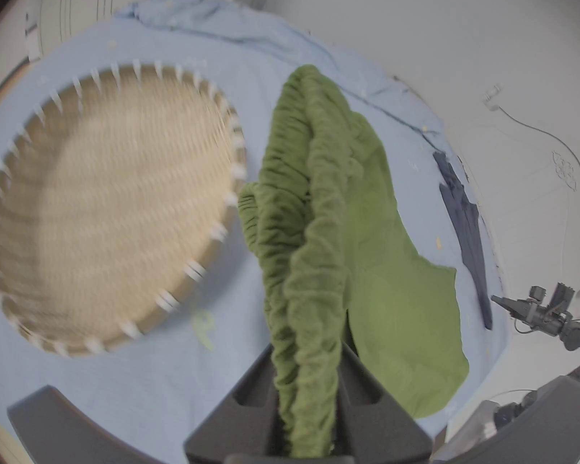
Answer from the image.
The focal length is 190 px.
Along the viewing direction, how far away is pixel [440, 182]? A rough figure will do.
approx. 532 millimeters
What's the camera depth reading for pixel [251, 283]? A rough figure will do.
approx. 187 millimeters
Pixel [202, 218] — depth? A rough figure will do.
approx. 168 millimeters
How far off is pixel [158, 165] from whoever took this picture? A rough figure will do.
approx. 181 millimeters
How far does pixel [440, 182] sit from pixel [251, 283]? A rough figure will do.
approx. 706 millimeters
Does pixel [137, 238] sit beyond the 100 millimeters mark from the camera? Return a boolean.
true
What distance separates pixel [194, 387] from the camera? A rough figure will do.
approx. 130 millimeters
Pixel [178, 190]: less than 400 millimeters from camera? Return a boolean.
true
